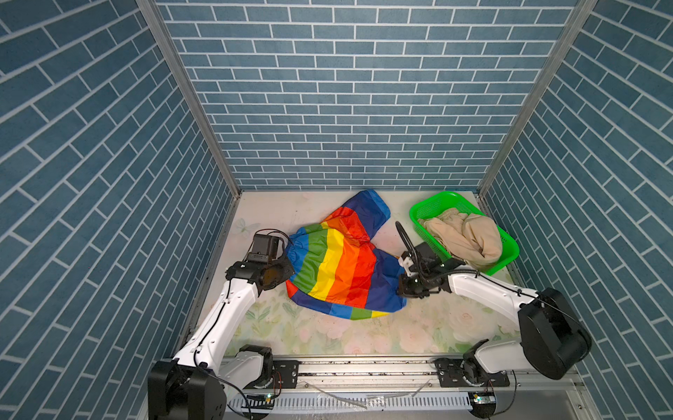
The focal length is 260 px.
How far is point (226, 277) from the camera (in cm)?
55.2
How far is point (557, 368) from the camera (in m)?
0.420
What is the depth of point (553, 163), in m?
0.850
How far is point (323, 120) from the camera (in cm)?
99.8
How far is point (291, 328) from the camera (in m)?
0.841
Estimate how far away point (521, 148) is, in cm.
100.4
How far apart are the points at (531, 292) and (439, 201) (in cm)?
66.2
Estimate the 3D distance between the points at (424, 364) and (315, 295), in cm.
39.7
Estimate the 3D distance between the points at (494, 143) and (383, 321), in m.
0.853
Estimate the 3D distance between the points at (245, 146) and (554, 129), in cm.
113.9
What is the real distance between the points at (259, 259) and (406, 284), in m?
0.427
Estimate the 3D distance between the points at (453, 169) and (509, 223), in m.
0.329
